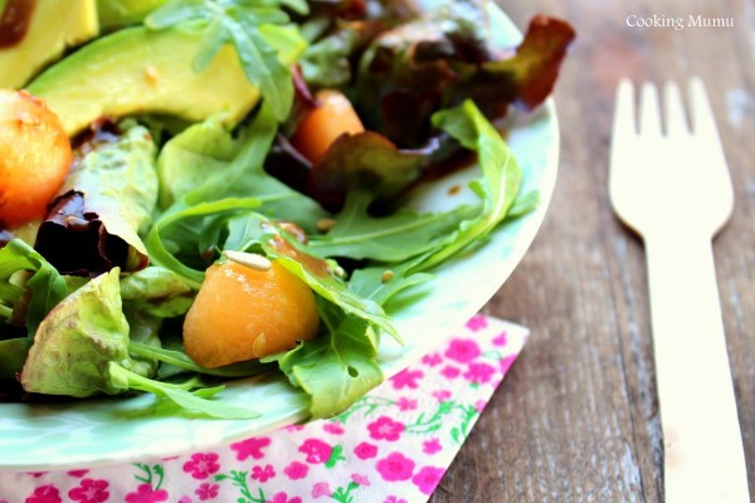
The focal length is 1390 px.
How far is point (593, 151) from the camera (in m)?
0.443
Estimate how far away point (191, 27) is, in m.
0.358
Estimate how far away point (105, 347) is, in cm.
27.9
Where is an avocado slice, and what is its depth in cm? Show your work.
Position in the image: (154, 77)
Opposite edges: (28, 89), (297, 57)
Size in the image = sqrt((297 - 28)^2 + (89 - 57)^2) = 271 px
Actual size: about 6.9 cm
Depth = focal length * actual size / size in the image = 1390 * 6.9 / 271 = 35.4 cm
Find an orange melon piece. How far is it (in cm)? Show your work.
Position in the image: (248, 315)
Opposite edges: (184, 331), (313, 297)
Size in the image = sqrt((313 - 184)^2 + (331 - 297)^2) = 133 px
Actual size: about 2.9 cm
Depth = focal length * actual size / size in the image = 1390 * 2.9 / 133 = 30.3 cm
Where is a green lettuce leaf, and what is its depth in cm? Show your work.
Position in the image: (103, 205)
Opposite edges: (71, 273), (141, 126)
Size in the image = sqrt((141 - 71)^2 + (273 - 126)^2) = 163 px
Actual size: about 3.7 cm
Depth = focal length * actual size / size in the image = 1390 * 3.7 / 163 = 31.6 cm
